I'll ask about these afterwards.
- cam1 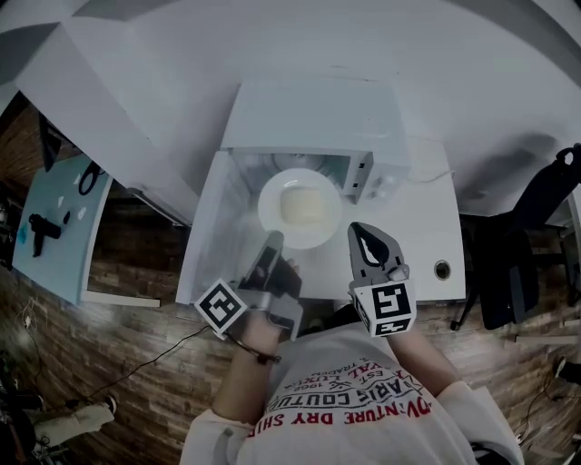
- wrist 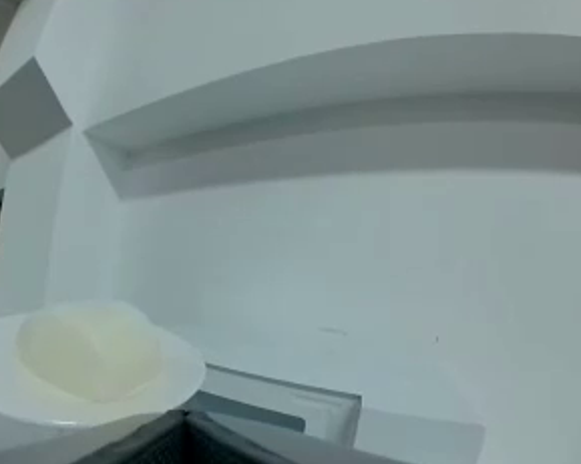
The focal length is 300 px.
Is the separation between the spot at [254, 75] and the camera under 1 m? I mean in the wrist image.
yep

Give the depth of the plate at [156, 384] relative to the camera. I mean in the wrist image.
roughly 0.146 m

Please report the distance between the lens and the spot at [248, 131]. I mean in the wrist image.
roughly 0.674 m

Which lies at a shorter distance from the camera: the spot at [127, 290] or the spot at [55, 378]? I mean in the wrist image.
the spot at [55, 378]

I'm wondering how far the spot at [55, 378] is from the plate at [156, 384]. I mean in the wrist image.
roughly 0.056 m

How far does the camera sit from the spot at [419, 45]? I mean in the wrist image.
roughly 0.454 m

